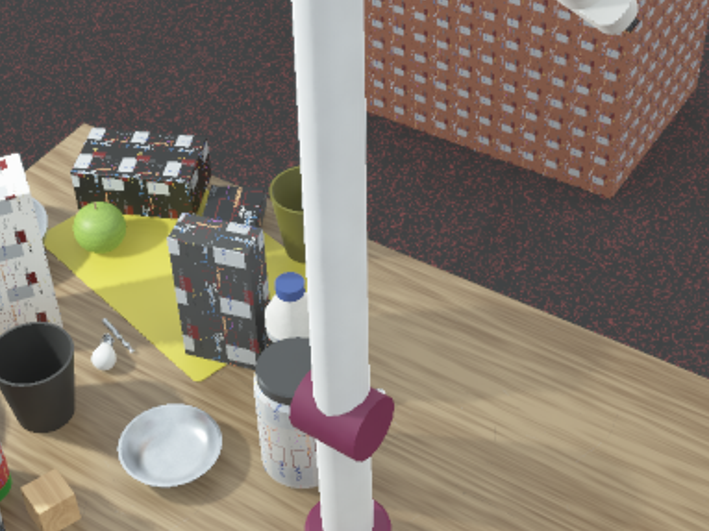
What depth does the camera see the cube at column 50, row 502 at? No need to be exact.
Estimated at 1.3 m.
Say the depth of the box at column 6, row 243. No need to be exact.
It's 1.4 m away.
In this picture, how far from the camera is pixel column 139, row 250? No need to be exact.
Somewhere near 1.6 m.
